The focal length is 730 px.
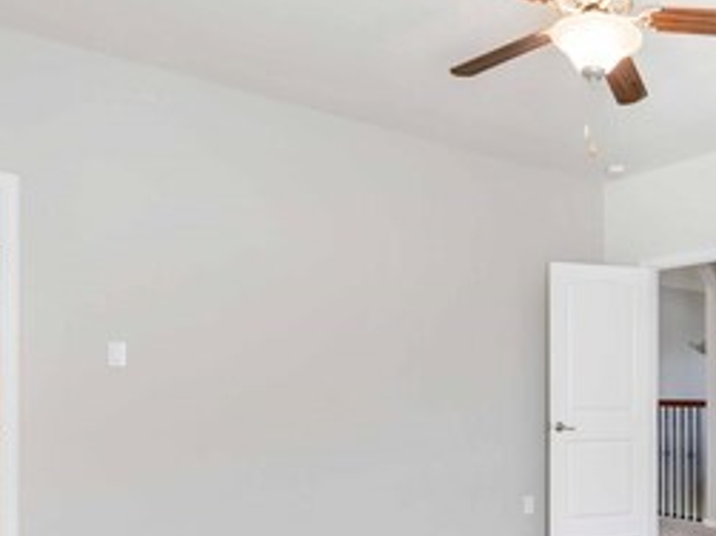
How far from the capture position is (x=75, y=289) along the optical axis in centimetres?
363

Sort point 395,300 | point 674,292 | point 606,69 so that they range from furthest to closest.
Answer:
point 674,292 > point 395,300 > point 606,69

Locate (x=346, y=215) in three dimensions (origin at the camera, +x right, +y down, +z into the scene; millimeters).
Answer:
(-14, -263, 4300)

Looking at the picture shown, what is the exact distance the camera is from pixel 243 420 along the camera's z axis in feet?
12.7

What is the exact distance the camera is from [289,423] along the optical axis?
396 centimetres

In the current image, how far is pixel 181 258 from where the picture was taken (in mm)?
3850

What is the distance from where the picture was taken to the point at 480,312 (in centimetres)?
462

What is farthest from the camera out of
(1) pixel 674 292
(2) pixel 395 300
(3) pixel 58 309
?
(1) pixel 674 292

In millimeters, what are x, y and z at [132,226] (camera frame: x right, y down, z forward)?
(-964, -144, 3779)

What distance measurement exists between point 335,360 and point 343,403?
0.24m

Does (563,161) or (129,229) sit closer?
(129,229)

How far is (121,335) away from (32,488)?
749 mm

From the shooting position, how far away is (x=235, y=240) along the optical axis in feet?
13.1

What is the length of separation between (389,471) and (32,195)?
2149 mm

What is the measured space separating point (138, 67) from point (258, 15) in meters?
0.87

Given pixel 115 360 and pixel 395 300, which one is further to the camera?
pixel 395 300

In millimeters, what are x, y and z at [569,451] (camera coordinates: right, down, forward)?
(1385, 1207, 4508)

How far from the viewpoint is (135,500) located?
3.57 meters

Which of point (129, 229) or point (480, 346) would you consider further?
point (480, 346)

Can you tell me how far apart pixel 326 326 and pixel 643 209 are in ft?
7.92

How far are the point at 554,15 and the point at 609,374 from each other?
2526 mm

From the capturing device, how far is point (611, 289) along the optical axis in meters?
4.73

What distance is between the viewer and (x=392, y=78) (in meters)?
3.74
